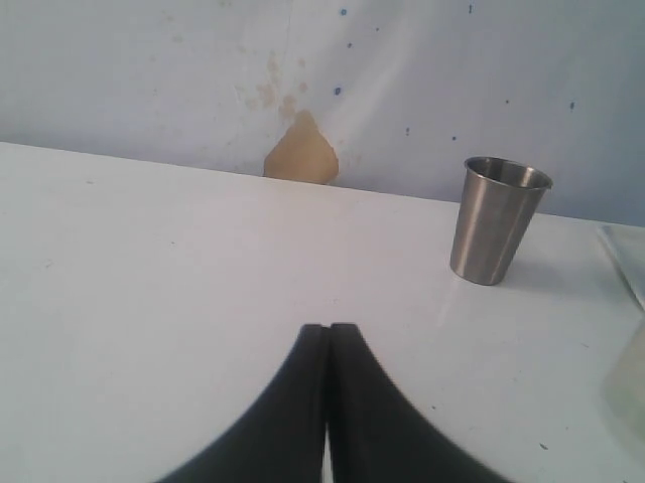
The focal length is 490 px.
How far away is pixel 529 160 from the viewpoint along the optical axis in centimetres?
76.7

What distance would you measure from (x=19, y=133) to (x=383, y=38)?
0.546m

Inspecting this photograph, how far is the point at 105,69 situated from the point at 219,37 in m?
0.167

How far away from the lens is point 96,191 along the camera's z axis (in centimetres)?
60.0

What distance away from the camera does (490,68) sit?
70.8 cm

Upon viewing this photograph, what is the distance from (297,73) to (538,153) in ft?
1.262

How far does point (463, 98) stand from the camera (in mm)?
725

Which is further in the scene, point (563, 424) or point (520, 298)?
point (520, 298)

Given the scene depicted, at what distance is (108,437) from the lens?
0.983 feet

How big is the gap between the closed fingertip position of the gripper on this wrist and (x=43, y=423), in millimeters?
265

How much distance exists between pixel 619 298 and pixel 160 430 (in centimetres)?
50.1

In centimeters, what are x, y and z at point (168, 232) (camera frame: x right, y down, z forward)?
(-16.5, 1.5, 53.5)

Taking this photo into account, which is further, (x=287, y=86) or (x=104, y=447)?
(x=287, y=86)

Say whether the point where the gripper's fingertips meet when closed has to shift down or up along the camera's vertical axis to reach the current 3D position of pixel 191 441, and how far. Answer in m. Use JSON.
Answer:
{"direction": "down", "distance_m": 0.104}

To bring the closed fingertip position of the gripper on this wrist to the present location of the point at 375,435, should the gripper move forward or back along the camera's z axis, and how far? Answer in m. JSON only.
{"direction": "back", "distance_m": 0.048}

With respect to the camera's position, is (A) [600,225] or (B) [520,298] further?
(A) [600,225]

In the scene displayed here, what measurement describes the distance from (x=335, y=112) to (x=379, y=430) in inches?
26.98

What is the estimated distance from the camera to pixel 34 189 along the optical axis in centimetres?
58.0

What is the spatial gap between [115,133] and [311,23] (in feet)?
1.080

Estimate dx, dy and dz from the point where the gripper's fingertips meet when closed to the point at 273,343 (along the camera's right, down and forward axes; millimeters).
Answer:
(-41, 68, 279)

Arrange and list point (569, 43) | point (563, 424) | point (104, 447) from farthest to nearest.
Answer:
point (569, 43), point (563, 424), point (104, 447)

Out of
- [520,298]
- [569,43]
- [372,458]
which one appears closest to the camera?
[372,458]

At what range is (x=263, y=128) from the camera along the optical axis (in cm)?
73.9

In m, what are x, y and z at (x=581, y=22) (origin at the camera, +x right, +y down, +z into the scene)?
(0.352, -0.268, 0.682)

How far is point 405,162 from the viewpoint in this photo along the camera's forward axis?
0.767 metres

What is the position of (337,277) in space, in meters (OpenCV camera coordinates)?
(0.015, 0.060, 0.506)

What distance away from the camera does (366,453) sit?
0.217 ft
